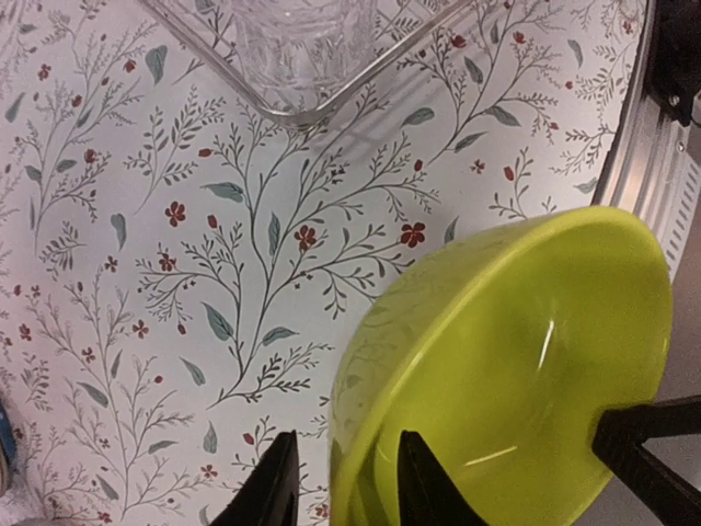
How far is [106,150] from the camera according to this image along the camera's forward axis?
9.41 inches

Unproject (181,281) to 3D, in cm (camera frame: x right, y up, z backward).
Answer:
(-11.9, -1.7, -25.1)

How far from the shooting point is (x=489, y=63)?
0.25 metres

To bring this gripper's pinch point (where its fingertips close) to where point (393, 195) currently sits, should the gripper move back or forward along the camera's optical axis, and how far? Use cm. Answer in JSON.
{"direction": "forward", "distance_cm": 15.8}

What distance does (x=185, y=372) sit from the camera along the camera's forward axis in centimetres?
25.7

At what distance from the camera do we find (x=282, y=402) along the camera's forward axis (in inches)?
10.30

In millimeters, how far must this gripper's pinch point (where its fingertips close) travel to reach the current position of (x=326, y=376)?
171

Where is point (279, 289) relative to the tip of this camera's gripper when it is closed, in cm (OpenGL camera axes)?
(-4.6, 3.0, -16.1)

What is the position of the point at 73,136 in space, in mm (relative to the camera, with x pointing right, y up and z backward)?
(-221, 98, -236)

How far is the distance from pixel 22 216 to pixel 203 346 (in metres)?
0.20

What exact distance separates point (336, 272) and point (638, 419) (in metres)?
0.20

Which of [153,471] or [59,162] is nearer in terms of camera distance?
[59,162]

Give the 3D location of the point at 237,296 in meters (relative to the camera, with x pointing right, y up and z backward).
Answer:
(-0.077, -0.027, -0.253)

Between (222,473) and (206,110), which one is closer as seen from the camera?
(206,110)

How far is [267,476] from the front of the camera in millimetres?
70

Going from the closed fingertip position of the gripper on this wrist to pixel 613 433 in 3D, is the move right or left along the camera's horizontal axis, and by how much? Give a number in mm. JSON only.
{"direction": "right", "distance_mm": 89}

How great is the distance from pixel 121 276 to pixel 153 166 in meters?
0.09

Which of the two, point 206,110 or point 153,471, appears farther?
point 153,471

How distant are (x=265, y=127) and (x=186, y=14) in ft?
0.40

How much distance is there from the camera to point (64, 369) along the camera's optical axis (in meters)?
0.25

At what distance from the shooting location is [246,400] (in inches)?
10.25

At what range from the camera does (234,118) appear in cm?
24.2

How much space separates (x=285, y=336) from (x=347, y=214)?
0.10m

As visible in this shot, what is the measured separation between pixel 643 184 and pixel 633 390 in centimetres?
26.4

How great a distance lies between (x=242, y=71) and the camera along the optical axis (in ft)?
0.79
